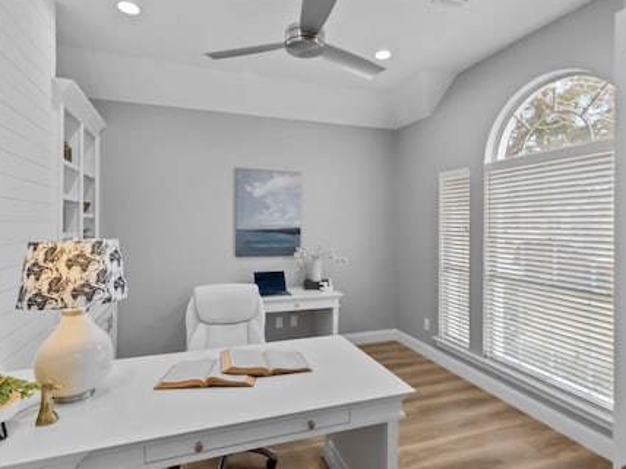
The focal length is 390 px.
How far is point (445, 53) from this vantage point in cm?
300

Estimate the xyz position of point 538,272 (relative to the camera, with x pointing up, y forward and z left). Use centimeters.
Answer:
(-26, 267, -160)

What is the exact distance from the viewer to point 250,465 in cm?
227

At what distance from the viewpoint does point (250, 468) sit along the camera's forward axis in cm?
224

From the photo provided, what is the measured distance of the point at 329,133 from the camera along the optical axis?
13.6 feet

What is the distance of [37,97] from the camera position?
2.09 metres

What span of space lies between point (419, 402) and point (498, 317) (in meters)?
0.91

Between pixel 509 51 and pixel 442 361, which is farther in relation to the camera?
pixel 442 361

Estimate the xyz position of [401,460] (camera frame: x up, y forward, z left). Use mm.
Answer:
(-1295, 2253, -514)

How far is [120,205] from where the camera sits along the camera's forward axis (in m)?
3.56

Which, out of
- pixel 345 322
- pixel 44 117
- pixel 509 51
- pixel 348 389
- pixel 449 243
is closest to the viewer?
pixel 348 389

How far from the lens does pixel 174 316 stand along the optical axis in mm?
3702

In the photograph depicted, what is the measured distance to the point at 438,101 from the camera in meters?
3.61

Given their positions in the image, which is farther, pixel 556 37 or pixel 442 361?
pixel 442 361

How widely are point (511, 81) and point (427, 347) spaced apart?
100 inches

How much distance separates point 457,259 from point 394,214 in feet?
3.62

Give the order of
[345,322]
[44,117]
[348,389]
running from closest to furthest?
[348,389], [44,117], [345,322]

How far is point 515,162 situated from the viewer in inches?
110

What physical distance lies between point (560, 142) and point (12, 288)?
3258 mm

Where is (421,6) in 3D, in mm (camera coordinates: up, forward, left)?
(1439, 2359, -692)

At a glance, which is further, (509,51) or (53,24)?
(509,51)

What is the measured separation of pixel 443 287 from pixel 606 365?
5.14 feet

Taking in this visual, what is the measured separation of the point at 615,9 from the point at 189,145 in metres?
3.33
